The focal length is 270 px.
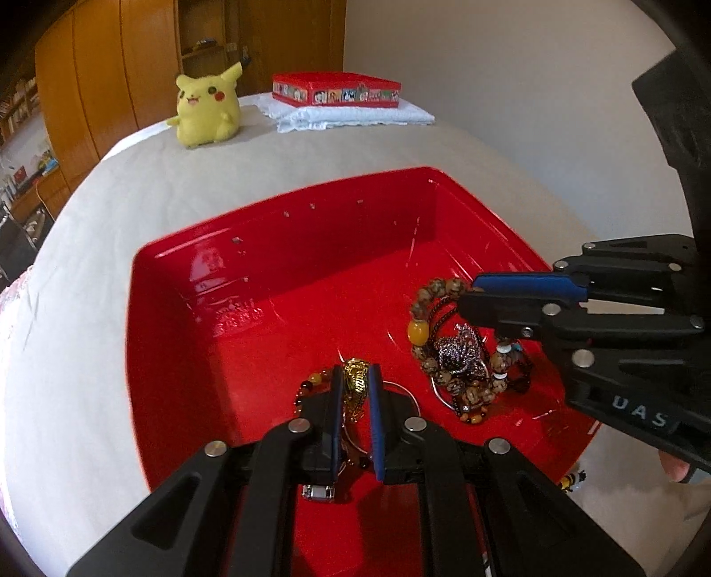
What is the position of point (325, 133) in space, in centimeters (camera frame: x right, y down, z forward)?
(-5.2, -29.6, 41.0)

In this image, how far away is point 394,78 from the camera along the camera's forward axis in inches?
52.10

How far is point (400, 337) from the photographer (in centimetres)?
18.9

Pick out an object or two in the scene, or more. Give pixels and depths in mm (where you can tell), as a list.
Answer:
- red tray [284,275]: 214 mm
- folded white cloth [355,118]: 440 mm
- bed [89,310]
- small trinket [570,479]
- yellow plush toy [205,111]: 322 mm
- sparkly pendant [460,352]: 172 mm

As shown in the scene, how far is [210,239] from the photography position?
0.545ft

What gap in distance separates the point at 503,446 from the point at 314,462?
5.5 cm

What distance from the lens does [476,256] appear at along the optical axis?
0.687 feet

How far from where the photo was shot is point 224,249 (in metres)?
0.177

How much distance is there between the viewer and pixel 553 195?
371mm

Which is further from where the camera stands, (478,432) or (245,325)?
(245,325)

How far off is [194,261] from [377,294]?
0.460 ft

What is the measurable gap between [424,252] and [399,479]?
206 millimetres

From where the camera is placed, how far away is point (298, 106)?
450mm

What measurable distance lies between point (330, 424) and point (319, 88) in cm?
56.1

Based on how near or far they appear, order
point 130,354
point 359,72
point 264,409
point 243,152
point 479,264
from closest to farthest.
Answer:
1. point 130,354
2. point 264,409
3. point 479,264
4. point 243,152
5. point 359,72

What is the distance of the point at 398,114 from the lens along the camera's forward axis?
468 millimetres

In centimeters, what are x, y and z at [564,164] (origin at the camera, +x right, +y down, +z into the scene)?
(76.8, -50.8, 69.1)

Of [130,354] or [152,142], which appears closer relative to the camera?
[130,354]
